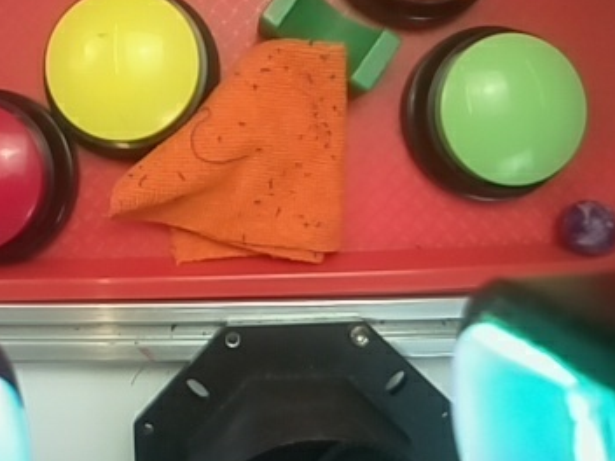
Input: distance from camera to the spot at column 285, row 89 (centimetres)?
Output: I'd estimate 26.4 cm.
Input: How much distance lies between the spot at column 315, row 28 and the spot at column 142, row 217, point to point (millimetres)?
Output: ~120 mm
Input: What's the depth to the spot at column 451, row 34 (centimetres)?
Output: Its depth is about 29.4 cm.
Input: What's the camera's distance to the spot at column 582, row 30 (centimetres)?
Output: Roughly 30.6 cm.
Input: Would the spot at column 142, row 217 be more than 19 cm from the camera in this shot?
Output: yes
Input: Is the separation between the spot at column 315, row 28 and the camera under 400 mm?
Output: yes
